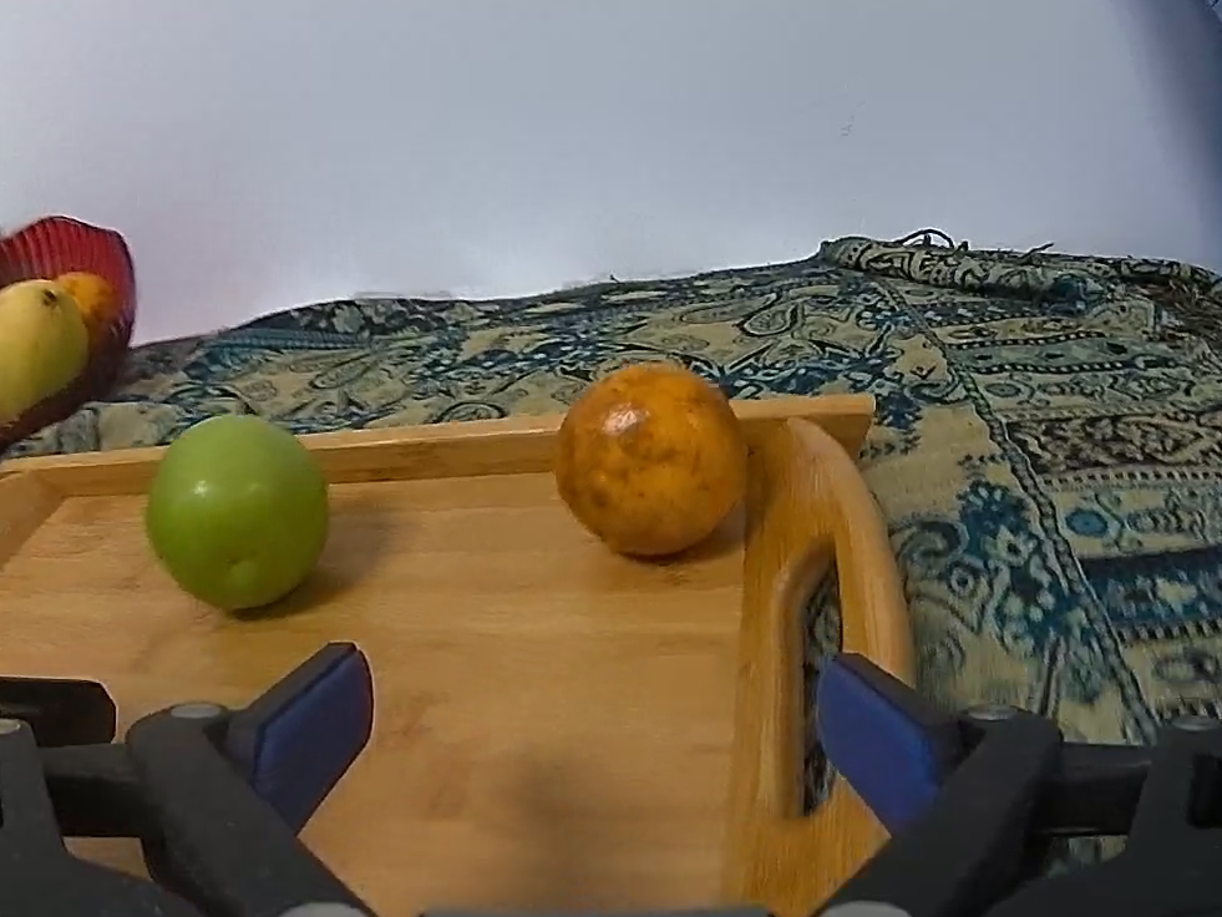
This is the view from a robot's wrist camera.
Query: Does the speckled fruit @ x=654, y=449 have a width below 11cm?
[1] Yes
[2] No
Result: [1] Yes
Query: The speckled fruit @ x=654, y=449 is the destination. Which way should the green apple be pushed: left or right?
[1] right
[2] left
Result: [1] right
Query: Keeping the bamboo tray @ x=584, y=719 where it is, which way must the green apple be moved to reach it, right or left?
[1] right
[2] left
Result: [1] right
Query: From what you can see on screen, is the green apple up or down from the bamboo tray @ x=584, y=719?
[1] up
[2] down
Result: [1] up
